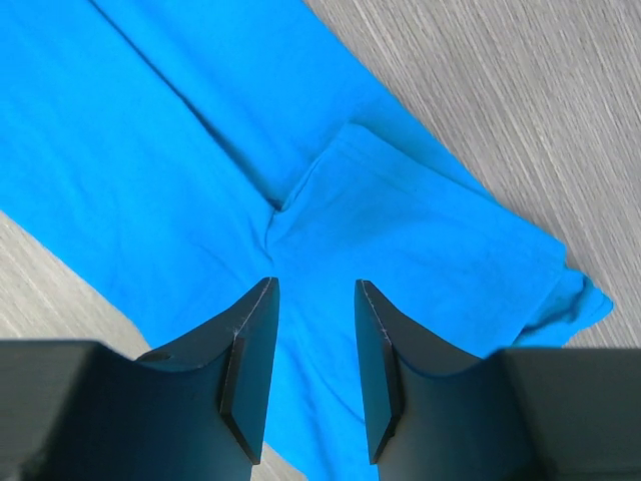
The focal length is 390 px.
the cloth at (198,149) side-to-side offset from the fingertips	left by 7.1 centimeters
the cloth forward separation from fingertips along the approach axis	10.9 centimeters
